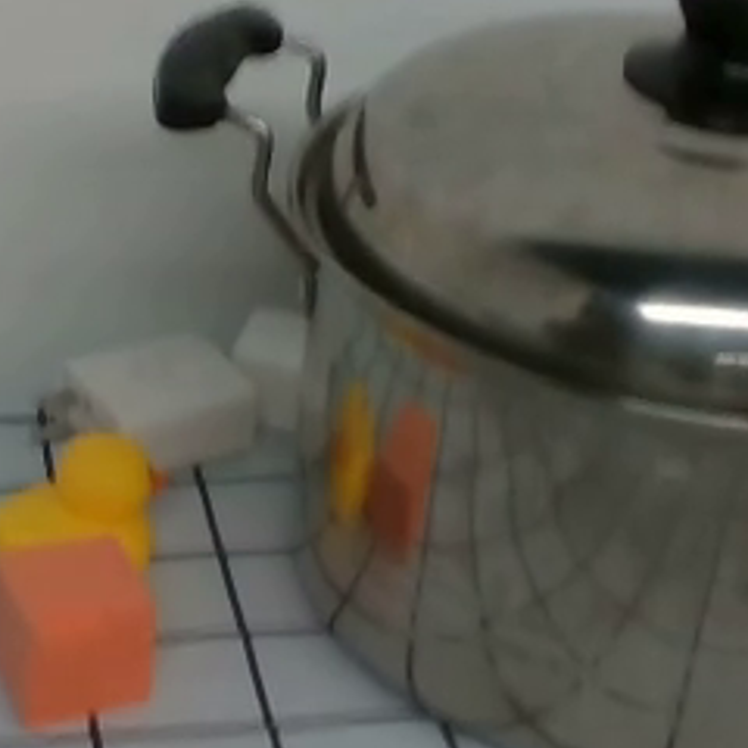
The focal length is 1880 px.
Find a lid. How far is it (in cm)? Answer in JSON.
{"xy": [705, 210], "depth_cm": 45.7}
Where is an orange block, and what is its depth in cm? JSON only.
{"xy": [73, 603], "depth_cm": 50.0}
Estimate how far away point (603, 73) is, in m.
0.516
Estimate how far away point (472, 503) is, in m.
0.486
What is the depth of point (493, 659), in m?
0.512
